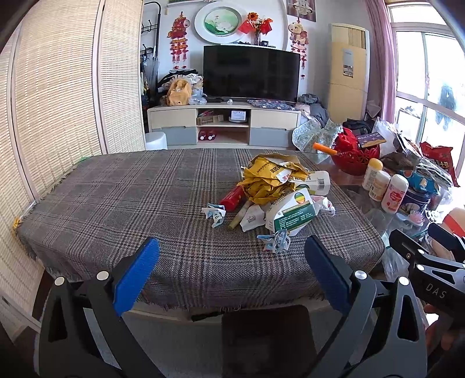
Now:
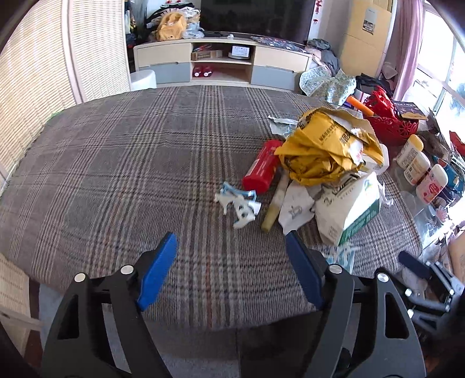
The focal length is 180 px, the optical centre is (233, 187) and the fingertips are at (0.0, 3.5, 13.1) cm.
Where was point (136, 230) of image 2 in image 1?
[154, 227]
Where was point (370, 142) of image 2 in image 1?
[297, 169]
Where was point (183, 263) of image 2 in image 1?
[180, 243]
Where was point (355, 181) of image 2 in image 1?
[287, 194]
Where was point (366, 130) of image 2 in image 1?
[293, 162]
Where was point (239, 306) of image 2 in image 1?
[210, 266]
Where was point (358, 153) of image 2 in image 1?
[284, 176]
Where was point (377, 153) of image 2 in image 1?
[302, 174]
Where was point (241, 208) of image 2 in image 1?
[215, 214]
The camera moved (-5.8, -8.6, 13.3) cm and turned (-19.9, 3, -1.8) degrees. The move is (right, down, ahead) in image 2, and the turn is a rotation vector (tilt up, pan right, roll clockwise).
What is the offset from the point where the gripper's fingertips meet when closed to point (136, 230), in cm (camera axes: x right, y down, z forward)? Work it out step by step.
Same point in image 1: (154, 227)
Lens distortion: noticeable, but triangulation still works here
Corrected for the turn = (154, 227) rotated by (19.9, -3, 1.8) degrees = (143, 161)
Parallax in y = 161 − 230 = -69 px
Pixels from centre = 161 − 187 = -26 px
Depth = (focal length × move down − pixels from centre × move ahead) ÷ parallax = (180 × (-8.6) − (-26) × 13.3) ÷ (-69) = (-1548 − (-345.8)) ÷ (-69) = -1202.2 ÷ (-69) = 17.4 cm
Right of the camera ≈ -10.8 cm
Down from the camera ≈ 4.7 cm
Offset = (right, down, depth) − fingertips = (-10.8, 4.7, 17.4) − (0.0, 3.5, 13.1) = (-10.8, 1.2, 4.3) cm
Between the fingers? no
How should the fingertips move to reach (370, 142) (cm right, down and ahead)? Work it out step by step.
Same point in image 1: (297, 169)
Lens distortion: too large to triangulate
Estimated depth ≈ 16.2 cm
Right of the camera ≈ 16.3 cm
Down from the camera ≈ -5.3 cm
Offset = (right, down, depth) − fingertips = (16.3, -5.3, 16.2) − (0.0, 3.5, 13.1) = (16.3, -8.8, 3.1) cm
Between the fingers? no
